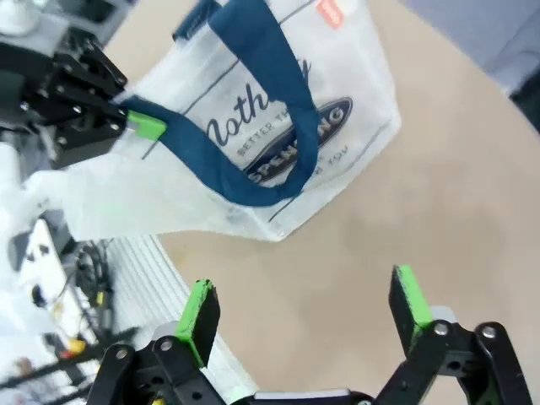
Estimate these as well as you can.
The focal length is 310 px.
[request] Is the point at (x=184, y=97) located more distant from the camera compared to the point at (x=290, y=194)?
[reply] Nope.
[request] What's the depth of the bag at (x=278, y=126) in this frame? Tell me briefly.
[reply] Close to 11.1 inches.
[request] Please give distance of the bag at (x=278, y=126) from the point at (x=194, y=136). Tell me briefly.
[reply] 3.1 inches
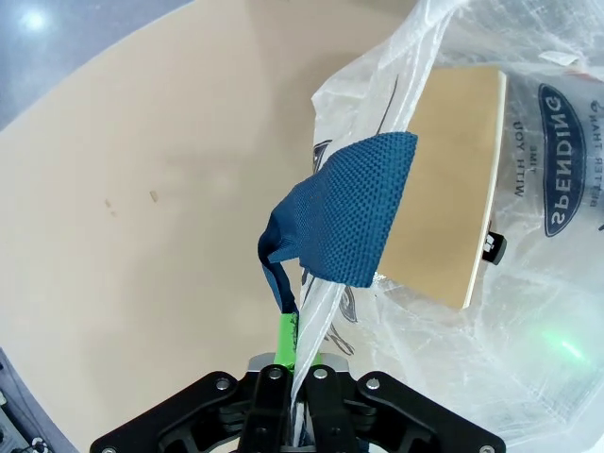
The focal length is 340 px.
[request] What's the depth of the point at (x=273, y=142) in this frame? Tell me briefly.
[reply] Close to 14.0 inches.
[request] Please give distance of the point at (x=133, y=323) from the point at (x=185, y=276). Tell me briefly.
[reply] 3.8 inches
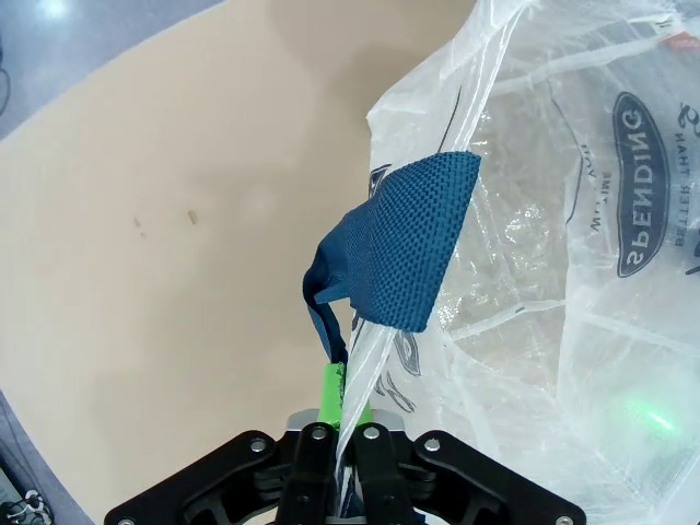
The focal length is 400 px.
[request] What's the depth of the point at (x=25, y=375) in this frame? Tell me briefly.
[reply] Close to 14.0 inches.
[request] Please give distance of the point at (x=25, y=375) from the point at (x=304, y=45). Tell me briefly.
[reply] 19.4 inches
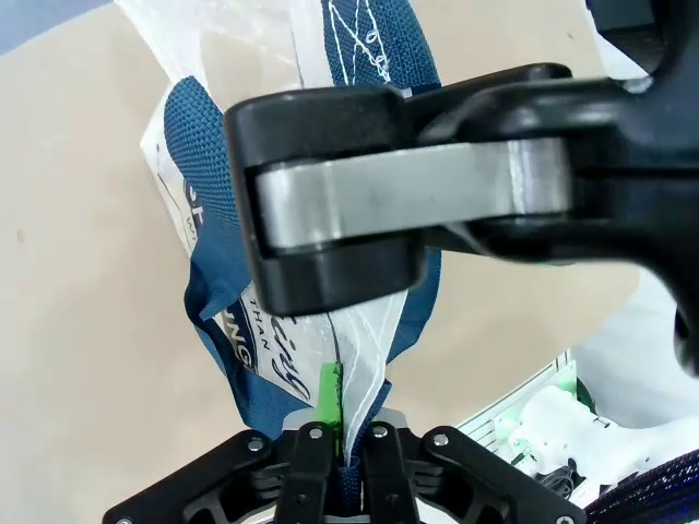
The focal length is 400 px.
[request] What's the depth of the point at (x=332, y=439) in this frame? Tell me briefly.
[reply] Close to 4.0 inches.
[request] Please give distance of the point at (x=86, y=464) from the point at (x=332, y=439). Tell me briefly.
[reply] 15.8 inches
